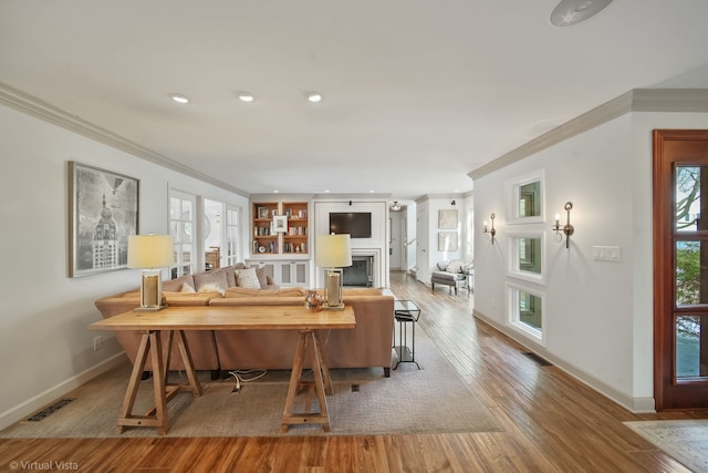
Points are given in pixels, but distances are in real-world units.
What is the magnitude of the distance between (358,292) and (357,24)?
222 centimetres

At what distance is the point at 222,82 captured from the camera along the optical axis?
2.06 m

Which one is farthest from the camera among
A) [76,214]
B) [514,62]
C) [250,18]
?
[76,214]

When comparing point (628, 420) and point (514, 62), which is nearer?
point (514, 62)

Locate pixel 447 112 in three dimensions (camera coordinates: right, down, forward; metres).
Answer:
(0.81, -1.07, 2.56)

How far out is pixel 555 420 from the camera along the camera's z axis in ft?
7.34

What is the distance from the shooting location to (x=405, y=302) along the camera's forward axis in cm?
379

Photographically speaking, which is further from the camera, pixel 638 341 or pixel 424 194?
pixel 424 194

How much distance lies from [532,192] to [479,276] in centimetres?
172

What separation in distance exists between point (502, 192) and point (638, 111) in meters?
1.93

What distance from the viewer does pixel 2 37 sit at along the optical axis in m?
1.58

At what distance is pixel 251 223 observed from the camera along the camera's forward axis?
295 inches

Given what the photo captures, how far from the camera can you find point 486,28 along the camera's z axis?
153 centimetres

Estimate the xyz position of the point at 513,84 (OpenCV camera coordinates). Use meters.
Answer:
(1.13, -1.07, 2.10)

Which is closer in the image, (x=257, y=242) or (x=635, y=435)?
(x=635, y=435)

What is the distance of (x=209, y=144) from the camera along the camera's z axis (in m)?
3.44

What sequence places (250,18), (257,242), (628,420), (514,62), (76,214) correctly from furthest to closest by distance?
(257,242) → (76,214) → (628,420) → (514,62) → (250,18)

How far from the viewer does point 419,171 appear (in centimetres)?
496

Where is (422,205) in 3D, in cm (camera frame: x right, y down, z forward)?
(201, -91, 876)

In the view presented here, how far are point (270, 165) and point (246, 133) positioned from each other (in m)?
1.41

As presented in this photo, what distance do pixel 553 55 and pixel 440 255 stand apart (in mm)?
6650

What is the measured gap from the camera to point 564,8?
4.59 ft

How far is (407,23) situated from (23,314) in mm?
3388
